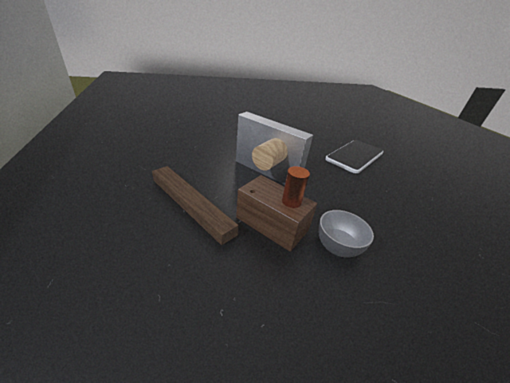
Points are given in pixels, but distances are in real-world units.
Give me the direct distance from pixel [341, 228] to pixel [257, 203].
127 mm.

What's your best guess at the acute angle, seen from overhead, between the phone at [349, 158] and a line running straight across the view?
47 degrees.

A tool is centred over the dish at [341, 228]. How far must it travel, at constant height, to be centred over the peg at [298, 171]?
73 mm.

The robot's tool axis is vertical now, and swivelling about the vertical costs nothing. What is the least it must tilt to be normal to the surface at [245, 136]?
90 degrees.

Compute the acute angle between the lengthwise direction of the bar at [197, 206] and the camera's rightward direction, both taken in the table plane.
45 degrees.

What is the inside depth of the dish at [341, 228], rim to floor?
26 mm.

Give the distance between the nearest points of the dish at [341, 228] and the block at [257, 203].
10 mm.

